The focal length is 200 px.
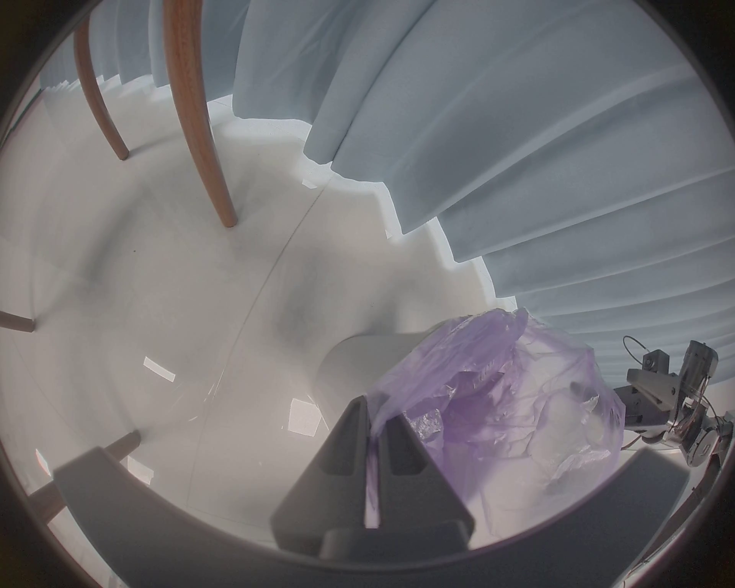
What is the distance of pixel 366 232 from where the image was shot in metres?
0.41

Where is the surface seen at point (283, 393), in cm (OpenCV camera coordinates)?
(-13.9, 16.6, 29.4)

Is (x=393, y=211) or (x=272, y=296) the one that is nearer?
(x=272, y=296)

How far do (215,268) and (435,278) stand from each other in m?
0.46

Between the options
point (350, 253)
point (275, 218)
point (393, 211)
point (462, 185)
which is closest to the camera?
point (462, 185)

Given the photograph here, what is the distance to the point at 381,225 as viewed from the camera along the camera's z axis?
0.43 meters

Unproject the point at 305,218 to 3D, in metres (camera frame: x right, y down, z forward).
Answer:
(-0.118, -0.144, 0.357)

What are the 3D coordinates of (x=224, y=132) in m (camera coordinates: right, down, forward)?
(-0.308, -0.350, 0.294)

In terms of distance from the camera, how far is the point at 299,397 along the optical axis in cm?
30.4

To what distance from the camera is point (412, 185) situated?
1.199 ft

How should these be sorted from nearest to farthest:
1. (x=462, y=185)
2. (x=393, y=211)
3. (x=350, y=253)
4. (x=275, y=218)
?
1. (x=462, y=185)
2. (x=275, y=218)
3. (x=350, y=253)
4. (x=393, y=211)

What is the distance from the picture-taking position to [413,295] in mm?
440

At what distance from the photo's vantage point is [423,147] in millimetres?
313

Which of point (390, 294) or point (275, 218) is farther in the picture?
point (390, 294)

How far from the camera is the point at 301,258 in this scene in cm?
34.4

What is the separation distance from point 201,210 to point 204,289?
0.14m

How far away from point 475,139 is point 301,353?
1.458 feet

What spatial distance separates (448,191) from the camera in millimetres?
299

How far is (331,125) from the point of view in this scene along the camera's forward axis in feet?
0.87

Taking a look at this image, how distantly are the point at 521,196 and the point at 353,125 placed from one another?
1.110 feet

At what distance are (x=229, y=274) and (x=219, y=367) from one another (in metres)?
0.15

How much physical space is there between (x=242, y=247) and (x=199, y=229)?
8.6 cm
